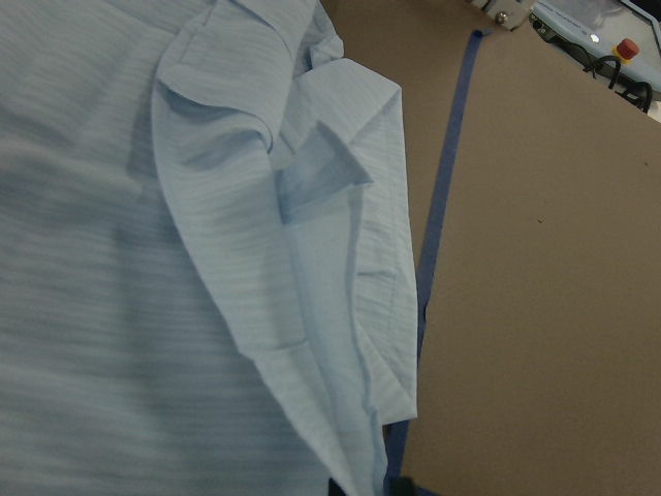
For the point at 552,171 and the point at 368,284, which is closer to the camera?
the point at 368,284

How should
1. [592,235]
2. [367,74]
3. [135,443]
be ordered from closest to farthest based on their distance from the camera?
[135,443]
[367,74]
[592,235]

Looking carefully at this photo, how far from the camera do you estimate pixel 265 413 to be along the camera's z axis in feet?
0.57

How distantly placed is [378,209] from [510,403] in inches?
4.57

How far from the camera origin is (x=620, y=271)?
31.9 cm

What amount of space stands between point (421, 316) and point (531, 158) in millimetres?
172

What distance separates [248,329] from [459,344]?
0.11 meters

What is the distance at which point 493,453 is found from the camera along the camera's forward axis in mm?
214

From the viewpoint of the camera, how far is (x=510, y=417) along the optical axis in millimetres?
227

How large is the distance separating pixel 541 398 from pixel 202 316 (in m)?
0.17

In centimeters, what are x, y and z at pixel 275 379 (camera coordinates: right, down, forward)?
(-2.0, 4.8, 17.2)

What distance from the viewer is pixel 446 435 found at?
20.9 cm

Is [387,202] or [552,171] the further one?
[552,171]

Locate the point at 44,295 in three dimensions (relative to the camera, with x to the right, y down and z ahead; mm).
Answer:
(-97, 16, 162)

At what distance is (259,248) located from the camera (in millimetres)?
196

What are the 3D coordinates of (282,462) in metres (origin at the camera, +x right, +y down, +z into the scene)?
(-0.018, 0.077, 0.171)

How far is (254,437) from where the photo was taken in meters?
0.17

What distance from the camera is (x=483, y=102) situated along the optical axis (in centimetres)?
34.7

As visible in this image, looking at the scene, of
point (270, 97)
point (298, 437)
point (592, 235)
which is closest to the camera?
point (298, 437)

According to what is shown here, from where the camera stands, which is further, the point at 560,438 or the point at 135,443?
the point at 560,438

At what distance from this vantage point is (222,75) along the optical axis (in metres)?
0.23

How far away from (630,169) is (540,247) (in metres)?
0.16

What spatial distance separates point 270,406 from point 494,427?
0.11 m
